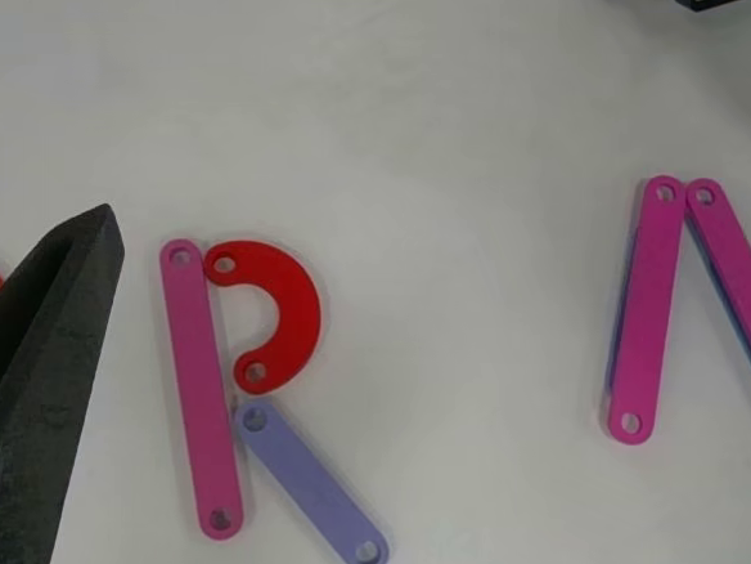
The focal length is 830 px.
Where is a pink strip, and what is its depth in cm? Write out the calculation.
Position in the image: (196, 356)
Edges: (179, 239), (223, 539)
Size in pixels = √((223 − 179)² + (539 − 239)²) = 303 px
True size ≈ 13.1 cm
Distance from the camera = focal length × true size / size in pixels = 830 × 13.1 / 303 = 35.9 cm
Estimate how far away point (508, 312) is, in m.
0.384
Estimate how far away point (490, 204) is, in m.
0.403
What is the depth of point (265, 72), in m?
0.413
